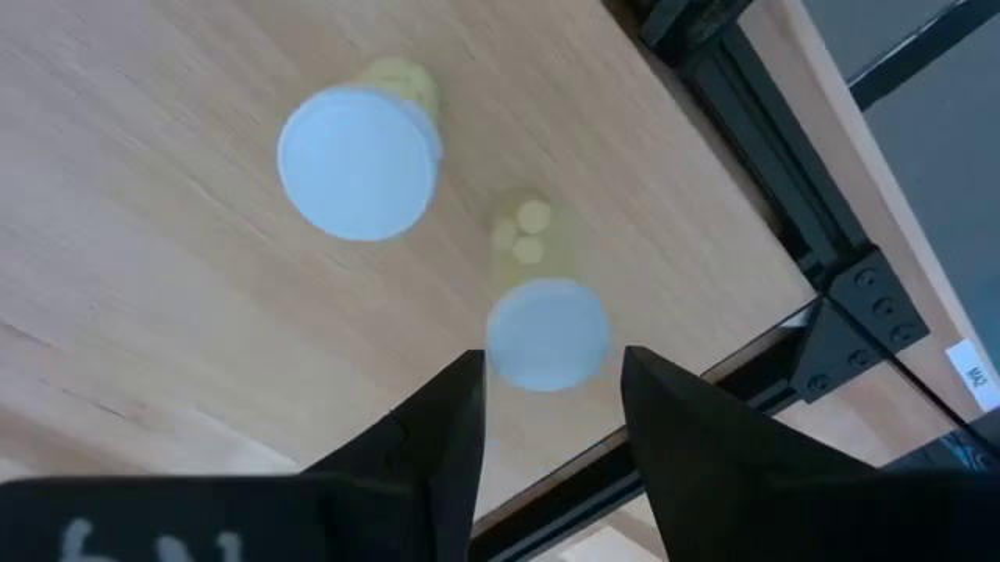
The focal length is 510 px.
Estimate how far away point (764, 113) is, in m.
0.167
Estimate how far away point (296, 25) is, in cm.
12.3
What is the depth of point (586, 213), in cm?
15.6
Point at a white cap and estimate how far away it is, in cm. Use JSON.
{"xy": [360, 142], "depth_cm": 7.9}
